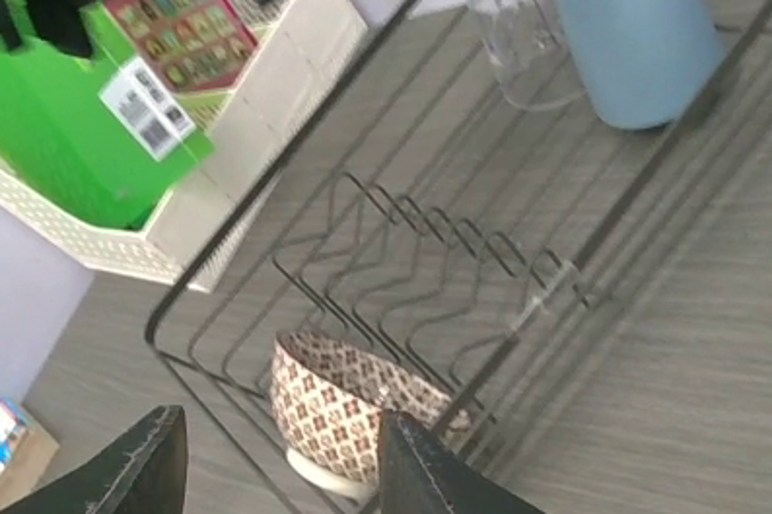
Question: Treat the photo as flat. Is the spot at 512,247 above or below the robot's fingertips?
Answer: above

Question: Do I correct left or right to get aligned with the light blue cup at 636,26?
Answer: right

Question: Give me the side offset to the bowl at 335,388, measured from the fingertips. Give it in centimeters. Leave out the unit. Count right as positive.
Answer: +2.3

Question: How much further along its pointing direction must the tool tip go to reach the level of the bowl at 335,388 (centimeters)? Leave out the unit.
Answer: 13.5

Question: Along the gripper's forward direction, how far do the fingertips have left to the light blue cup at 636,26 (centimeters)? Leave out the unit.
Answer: 31.4

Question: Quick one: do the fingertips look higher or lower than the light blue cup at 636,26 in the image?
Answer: lower

